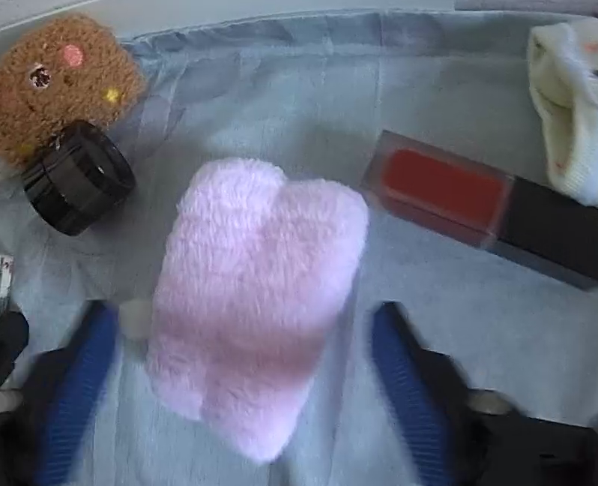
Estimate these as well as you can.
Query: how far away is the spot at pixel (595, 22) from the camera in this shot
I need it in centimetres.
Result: approx. 10.8cm
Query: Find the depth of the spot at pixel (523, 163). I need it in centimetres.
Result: approx. 13.4cm
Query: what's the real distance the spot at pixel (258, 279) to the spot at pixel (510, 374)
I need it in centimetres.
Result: approx. 8.2cm
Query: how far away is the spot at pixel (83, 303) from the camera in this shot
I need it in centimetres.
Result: approx. 16.3cm
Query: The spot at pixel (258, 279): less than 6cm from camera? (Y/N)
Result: N
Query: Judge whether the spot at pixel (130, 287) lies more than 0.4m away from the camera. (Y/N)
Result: N
